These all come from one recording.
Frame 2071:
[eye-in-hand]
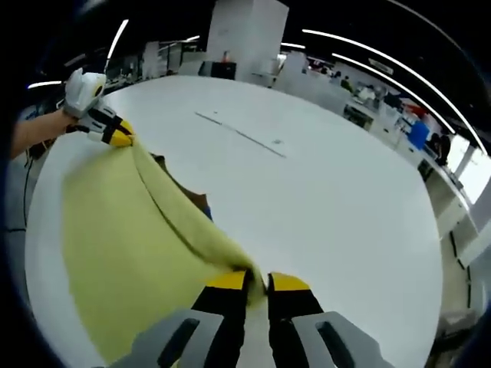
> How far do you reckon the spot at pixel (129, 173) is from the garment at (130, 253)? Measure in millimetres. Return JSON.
{"value_mm": 120}
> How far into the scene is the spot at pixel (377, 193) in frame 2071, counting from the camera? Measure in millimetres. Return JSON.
{"value_mm": 253}
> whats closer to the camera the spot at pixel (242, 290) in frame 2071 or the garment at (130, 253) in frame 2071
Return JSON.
{"value": "spot at pixel (242, 290) in frame 2071"}
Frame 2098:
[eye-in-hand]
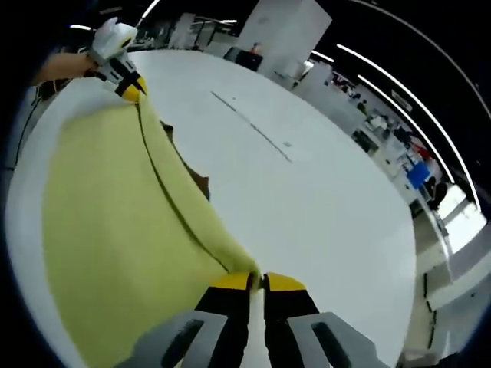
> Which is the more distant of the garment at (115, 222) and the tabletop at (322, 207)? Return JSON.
{"value": "tabletop"}
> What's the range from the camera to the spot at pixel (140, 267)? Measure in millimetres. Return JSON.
{"value_mm": 97}
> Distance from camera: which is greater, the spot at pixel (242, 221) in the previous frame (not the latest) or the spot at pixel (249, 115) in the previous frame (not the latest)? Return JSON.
{"value": "spot at pixel (249, 115) in the previous frame (not the latest)"}
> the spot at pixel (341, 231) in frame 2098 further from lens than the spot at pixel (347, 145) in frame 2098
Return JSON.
{"value": false}
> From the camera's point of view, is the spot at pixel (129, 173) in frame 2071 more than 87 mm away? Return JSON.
{"value": true}
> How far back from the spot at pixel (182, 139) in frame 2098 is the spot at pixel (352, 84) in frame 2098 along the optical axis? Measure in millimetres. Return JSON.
{"value_mm": 3586}
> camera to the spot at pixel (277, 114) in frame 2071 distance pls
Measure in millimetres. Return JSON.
{"value_mm": 435}
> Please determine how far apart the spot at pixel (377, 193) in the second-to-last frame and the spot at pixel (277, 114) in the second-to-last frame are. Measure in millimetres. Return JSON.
{"value_mm": 344}
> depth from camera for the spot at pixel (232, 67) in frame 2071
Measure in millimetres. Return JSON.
{"value_mm": 2005}
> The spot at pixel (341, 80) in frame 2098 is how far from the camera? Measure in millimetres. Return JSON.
{"value_mm": 3438}
